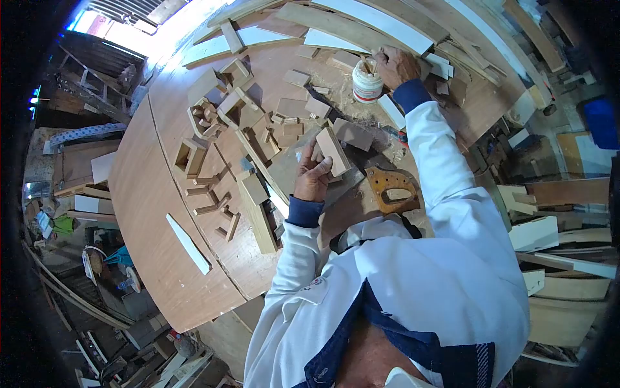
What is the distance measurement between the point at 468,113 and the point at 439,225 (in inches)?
16.40

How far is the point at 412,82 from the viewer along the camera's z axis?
0.28 metres

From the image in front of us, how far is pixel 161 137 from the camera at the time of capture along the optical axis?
2.200ft

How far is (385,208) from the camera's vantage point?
0.49 meters

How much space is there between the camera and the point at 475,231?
0.669 feet

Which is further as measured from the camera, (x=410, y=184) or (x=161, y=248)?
(x=161, y=248)

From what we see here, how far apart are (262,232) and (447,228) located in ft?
1.55

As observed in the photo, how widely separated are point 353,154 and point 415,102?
232 millimetres

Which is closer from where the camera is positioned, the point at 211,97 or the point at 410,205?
the point at 410,205

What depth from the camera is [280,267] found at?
386 millimetres

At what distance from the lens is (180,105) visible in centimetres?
61.8

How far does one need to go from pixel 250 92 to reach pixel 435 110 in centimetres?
55.4

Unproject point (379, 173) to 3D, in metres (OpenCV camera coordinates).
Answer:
(0.149, -0.069, 0.489)

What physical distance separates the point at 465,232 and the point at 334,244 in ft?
0.91

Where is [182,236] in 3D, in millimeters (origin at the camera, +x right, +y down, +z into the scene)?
(-563, 146, 656)

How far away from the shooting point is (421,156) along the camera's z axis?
32.7 centimetres

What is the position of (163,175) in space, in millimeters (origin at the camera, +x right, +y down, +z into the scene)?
(-687, -110, 665)

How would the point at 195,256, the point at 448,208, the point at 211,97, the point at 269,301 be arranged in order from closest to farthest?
the point at 448,208
the point at 269,301
the point at 211,97
the point at 195,256

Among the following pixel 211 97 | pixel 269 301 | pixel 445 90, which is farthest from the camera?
pixel 211 97

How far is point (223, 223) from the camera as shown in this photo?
0.61 meters

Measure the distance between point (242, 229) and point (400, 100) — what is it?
564mm

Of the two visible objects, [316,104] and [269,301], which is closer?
[269,301]

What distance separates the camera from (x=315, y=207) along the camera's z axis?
400 millimetres
